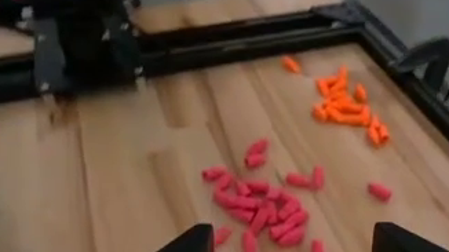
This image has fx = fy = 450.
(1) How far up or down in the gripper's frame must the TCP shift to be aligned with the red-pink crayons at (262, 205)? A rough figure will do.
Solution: It's 13 cm down in the gripper's frame.
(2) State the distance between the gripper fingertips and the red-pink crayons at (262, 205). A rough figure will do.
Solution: The gap is 31 cm.
